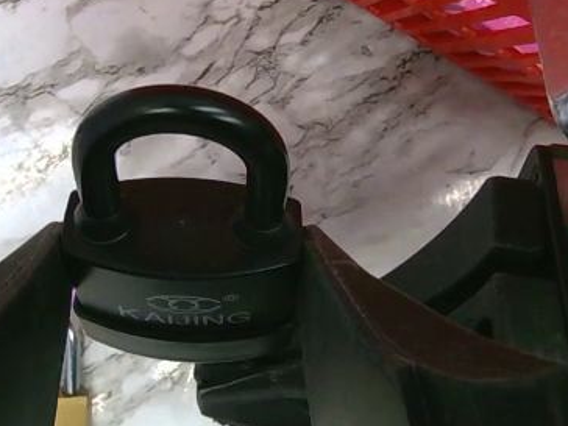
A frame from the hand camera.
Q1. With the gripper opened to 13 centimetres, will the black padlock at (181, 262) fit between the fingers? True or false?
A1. true

